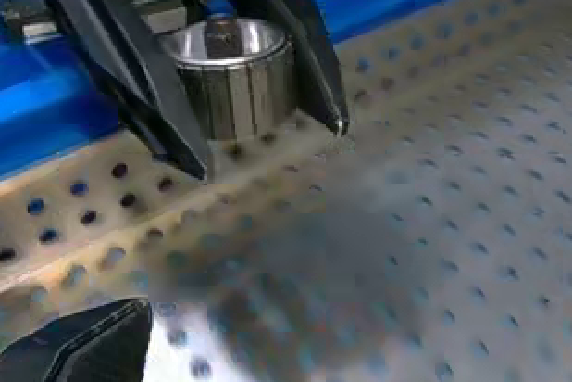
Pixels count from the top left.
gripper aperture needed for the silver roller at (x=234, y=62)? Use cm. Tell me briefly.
Something like 3.2 cm.
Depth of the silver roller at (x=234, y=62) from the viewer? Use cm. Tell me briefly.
Roughly 19.9 cm.
